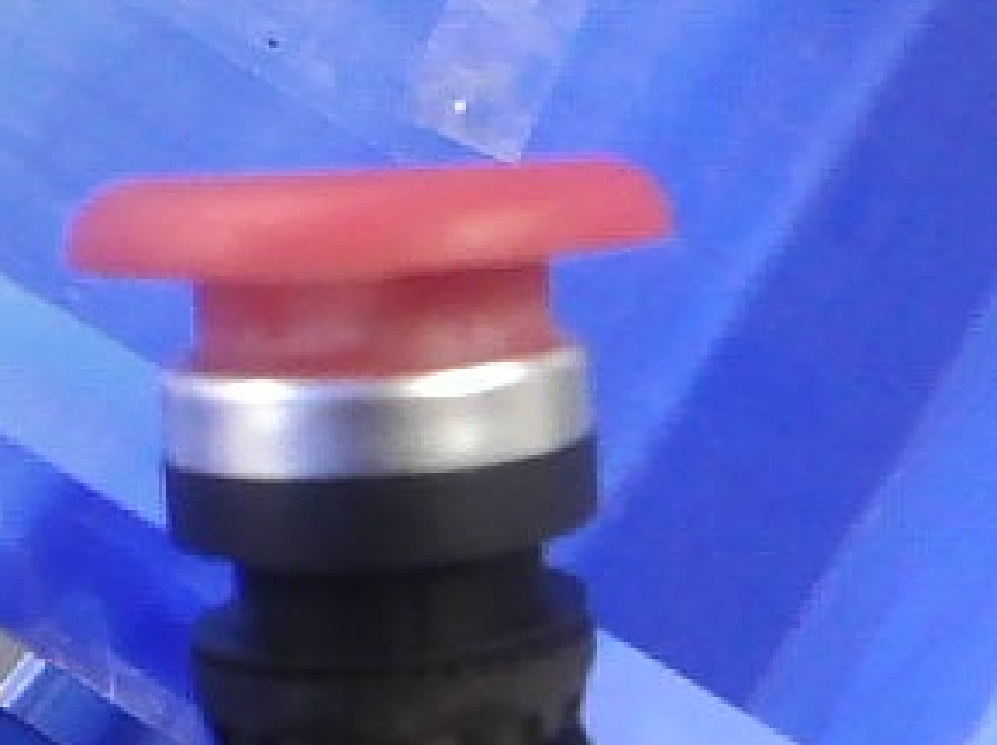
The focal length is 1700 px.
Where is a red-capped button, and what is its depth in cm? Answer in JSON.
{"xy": [329, 270], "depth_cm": 10.0}
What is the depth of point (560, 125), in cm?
40.0
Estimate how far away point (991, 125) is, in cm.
41.0
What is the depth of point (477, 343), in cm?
10.5
